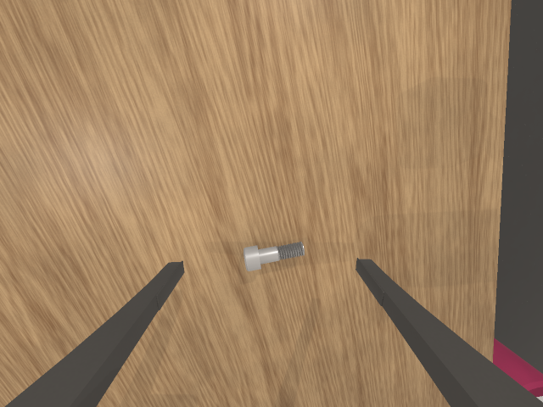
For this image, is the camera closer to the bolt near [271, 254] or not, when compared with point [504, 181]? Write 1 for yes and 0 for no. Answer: 1
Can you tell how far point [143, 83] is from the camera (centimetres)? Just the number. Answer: 11.7
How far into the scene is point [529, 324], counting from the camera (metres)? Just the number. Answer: 1.423
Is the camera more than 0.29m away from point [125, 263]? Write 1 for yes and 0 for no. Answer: 0
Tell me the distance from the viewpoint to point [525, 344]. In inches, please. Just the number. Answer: 57.8
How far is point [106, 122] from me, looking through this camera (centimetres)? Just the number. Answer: 11.9
